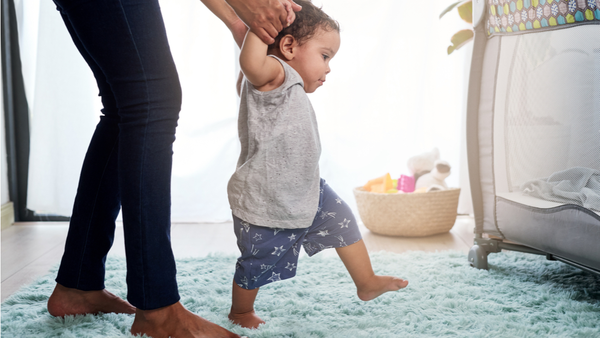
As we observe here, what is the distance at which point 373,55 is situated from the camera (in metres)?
2.09

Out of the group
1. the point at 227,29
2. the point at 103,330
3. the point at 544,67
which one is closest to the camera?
the point at 103,330

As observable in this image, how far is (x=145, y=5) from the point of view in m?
0.72

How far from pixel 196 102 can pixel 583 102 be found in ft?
5.21

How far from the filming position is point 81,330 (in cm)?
89

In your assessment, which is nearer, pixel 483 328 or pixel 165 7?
pixel 483 328

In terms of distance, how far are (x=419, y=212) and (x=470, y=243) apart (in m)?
0.22

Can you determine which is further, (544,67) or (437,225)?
(437,225)

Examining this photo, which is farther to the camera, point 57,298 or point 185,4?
point 185,4

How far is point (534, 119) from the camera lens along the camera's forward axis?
45.8 inches

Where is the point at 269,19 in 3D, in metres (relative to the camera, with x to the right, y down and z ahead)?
(-0.05, -0.25, 0.74)

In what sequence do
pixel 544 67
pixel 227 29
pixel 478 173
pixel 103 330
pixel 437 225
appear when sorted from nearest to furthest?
1. pixel 103 330
2. pixel 544 67
3. pixel 478 173
4. pixel 437 225
5. pixel 227 29

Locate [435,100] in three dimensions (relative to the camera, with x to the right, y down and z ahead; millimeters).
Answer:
(632, -319, 2107)

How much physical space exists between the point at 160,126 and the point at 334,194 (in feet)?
1.39

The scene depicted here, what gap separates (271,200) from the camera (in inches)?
34.5

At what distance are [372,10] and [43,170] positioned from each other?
1.69 m

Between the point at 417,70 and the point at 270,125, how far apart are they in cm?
141

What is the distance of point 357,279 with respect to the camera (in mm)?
1003

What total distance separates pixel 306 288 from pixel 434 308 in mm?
325

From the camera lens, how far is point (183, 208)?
2.17m

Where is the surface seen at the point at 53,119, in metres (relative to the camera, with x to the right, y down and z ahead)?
(-1.13, -0.22, 2.05)

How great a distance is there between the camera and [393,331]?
2.90 ft

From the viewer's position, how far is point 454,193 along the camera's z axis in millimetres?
1806
